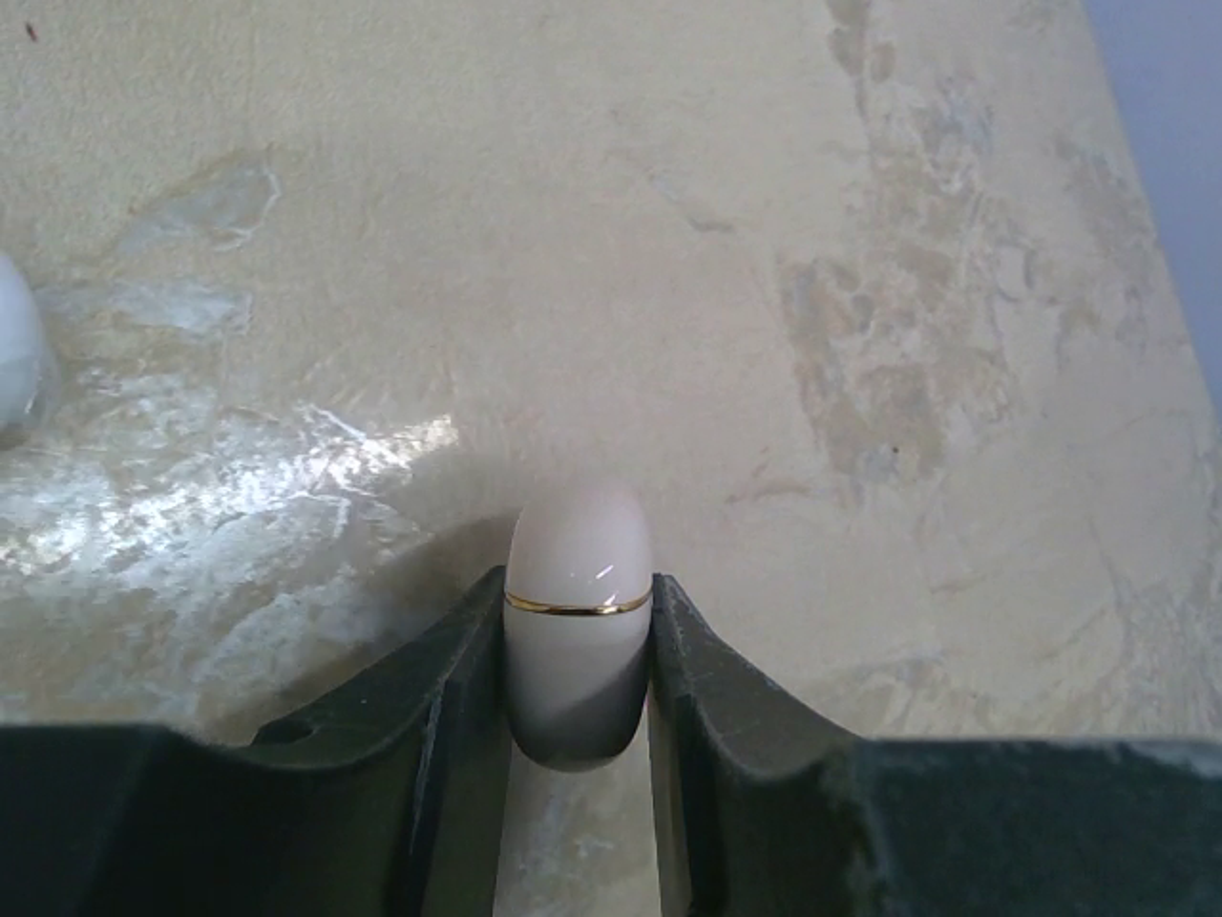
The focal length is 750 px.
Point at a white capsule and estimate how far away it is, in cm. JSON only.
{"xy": [579, 577], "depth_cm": 10.7}
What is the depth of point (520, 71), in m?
0.19
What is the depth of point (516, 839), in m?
0.15
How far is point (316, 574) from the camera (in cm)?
13.6
